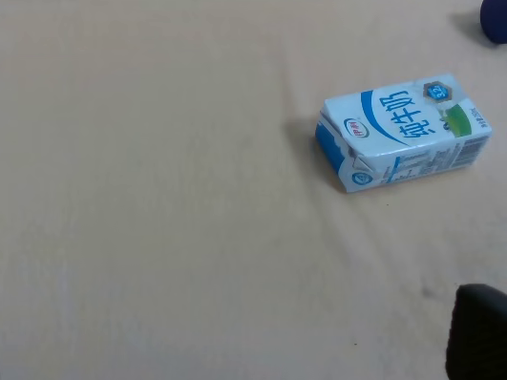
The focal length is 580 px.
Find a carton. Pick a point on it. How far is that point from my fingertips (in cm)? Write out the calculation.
Where the fingertips would meet: pixel (222, 335), depth: about 12.0 cm
Carton: pixel (402, 133), depth: about 42.1 cm
Forward = object depth - fingertip depth = 42.1 - 12.0 = 30.1 cm
Right of the fingertips: about 13.9 cm
Down from the fingertips: about -7.6 cm
Distance = sqrt(forward^2 + right^2 + down^2) = sqrt(30.1^2 + 13.9^2 + (-7.6)^2) = 34.0 cm
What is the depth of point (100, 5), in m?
0.562
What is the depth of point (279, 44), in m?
0.537
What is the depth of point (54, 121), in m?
0.478
